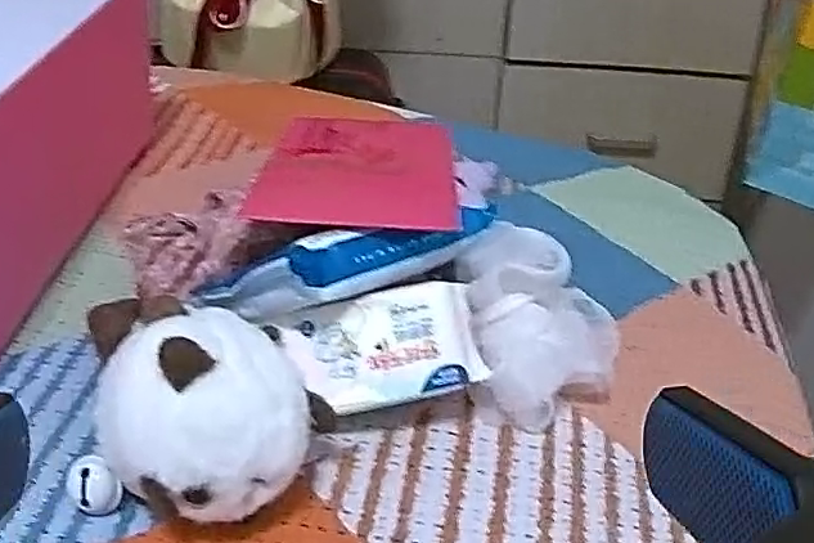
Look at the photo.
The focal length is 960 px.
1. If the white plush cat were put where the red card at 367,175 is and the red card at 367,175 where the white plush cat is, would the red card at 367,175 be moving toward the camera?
yes
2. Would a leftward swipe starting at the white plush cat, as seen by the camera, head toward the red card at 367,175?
no
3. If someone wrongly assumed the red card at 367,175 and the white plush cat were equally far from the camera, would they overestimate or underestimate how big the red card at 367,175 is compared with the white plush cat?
underestimate
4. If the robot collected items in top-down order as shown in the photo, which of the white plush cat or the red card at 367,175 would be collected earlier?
the red card
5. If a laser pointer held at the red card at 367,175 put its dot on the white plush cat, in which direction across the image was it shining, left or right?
left
